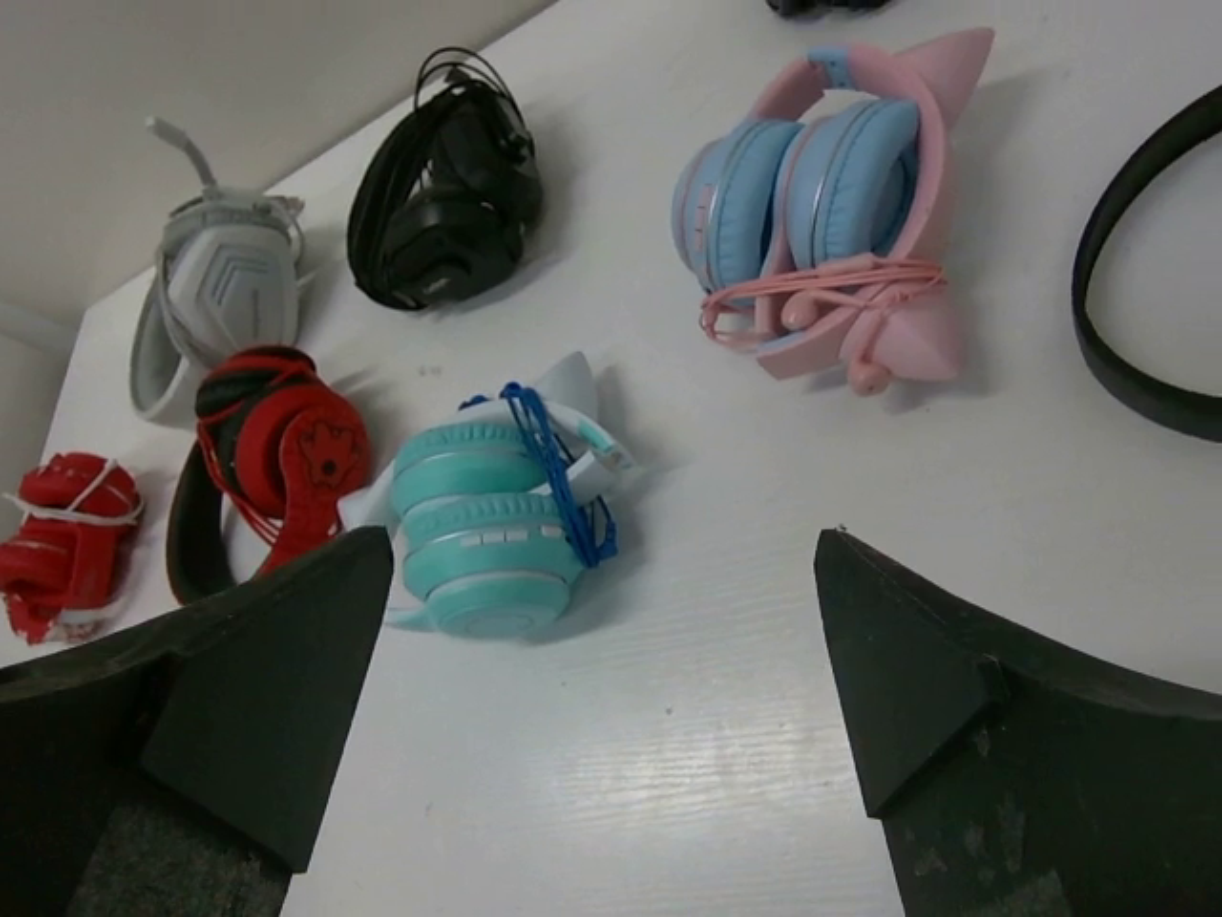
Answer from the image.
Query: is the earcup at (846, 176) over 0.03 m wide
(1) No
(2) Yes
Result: (2)
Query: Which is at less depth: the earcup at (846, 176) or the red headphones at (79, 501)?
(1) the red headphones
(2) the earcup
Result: (2)
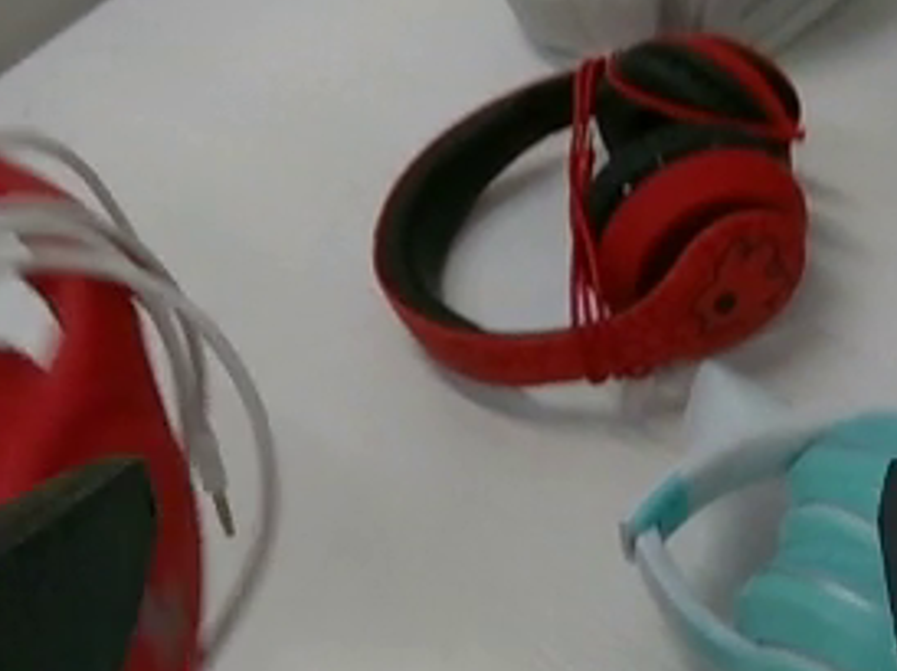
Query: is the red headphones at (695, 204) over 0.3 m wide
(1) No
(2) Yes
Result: (1)
